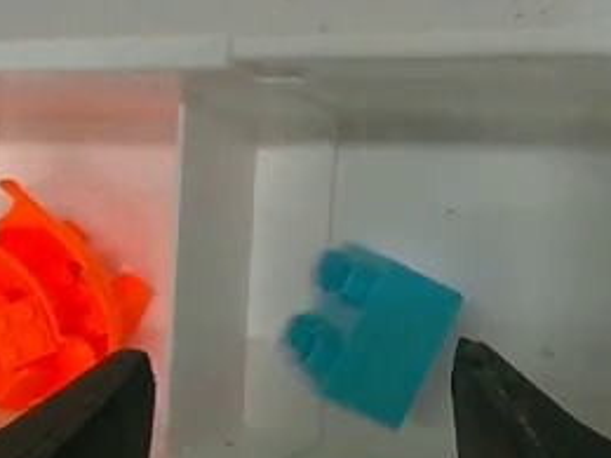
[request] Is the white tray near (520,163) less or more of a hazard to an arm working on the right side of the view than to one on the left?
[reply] more
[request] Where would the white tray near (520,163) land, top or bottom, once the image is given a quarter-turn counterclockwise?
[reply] top
